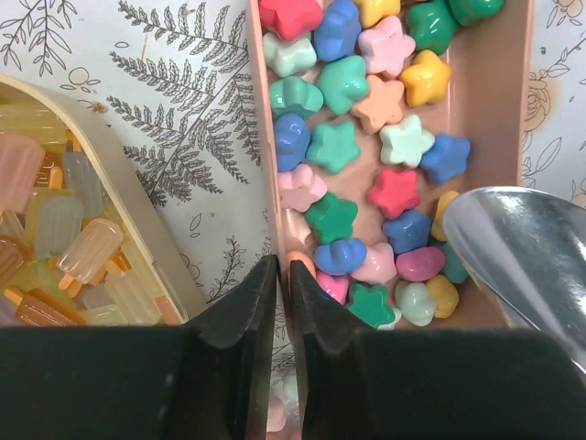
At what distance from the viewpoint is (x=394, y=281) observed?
0.18 m

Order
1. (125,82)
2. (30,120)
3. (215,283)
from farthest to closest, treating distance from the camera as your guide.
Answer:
1. (215,283)
2. (125,82)
3. (30,120)

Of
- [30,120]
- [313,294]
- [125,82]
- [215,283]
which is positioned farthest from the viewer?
[215,283]

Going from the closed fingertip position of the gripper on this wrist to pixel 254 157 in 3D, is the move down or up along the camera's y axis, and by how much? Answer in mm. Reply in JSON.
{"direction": "up", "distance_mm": 49}

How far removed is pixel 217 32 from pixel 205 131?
0.04m

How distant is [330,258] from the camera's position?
0.16 m

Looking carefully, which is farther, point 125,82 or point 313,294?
point 125,82

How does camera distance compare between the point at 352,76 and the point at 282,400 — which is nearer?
the point at 352,76

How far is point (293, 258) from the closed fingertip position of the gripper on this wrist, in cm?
0.6

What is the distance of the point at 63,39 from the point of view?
0.14 metres

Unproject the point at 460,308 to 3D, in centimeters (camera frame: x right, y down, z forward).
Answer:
(8.4, 4.1, 17.3)

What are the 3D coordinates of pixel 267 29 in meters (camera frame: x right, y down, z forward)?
(-0.007, -0.074, 0.137)

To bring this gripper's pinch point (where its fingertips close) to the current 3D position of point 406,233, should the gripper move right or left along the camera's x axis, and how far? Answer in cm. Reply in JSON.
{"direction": "right", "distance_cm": 5.8}

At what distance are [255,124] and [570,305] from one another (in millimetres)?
134

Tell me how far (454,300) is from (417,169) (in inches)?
2.56

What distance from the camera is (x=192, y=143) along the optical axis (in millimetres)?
161

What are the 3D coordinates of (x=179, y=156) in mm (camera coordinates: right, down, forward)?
(-48, -30, 162)

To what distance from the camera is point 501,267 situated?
115 millimetres

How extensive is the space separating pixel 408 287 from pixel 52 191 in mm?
158

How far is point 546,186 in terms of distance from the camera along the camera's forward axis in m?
0.19

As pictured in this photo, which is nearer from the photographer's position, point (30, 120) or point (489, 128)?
point (30, 120)

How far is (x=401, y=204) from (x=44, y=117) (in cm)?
14.8

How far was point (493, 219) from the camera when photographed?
4.64 inches

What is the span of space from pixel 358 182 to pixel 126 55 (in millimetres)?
114

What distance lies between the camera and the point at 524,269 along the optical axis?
0.367 ft

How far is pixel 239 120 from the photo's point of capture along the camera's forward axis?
162mm

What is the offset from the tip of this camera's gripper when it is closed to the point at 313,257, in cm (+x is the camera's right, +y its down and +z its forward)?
(1.4, -0.3, 1.5)
